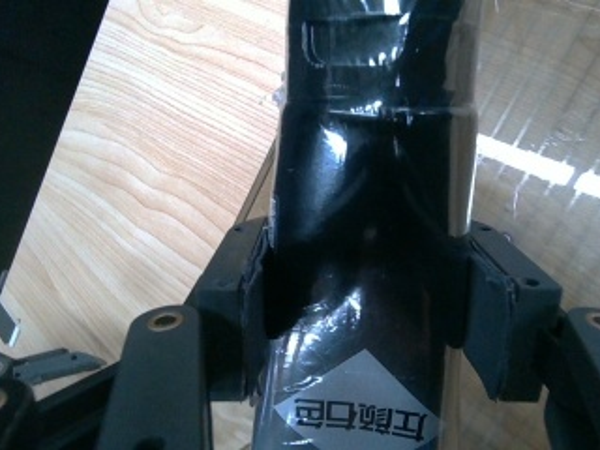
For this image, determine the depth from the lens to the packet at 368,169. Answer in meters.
Somewhere near 0.073 meters.

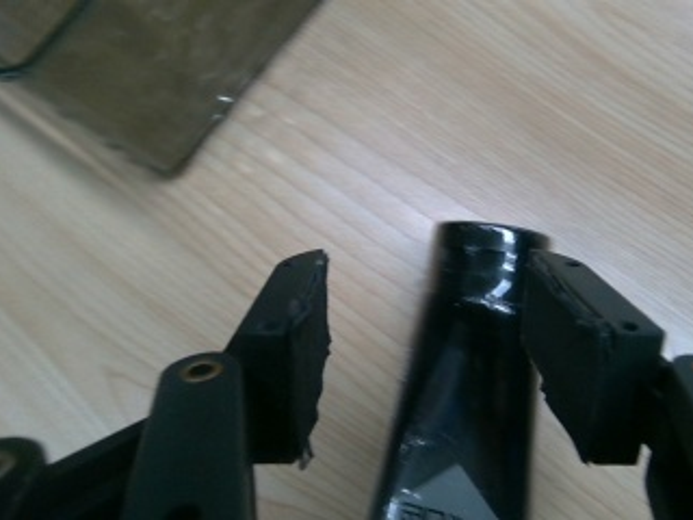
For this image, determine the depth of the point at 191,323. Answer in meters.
Somewhere near 0.188 meters.

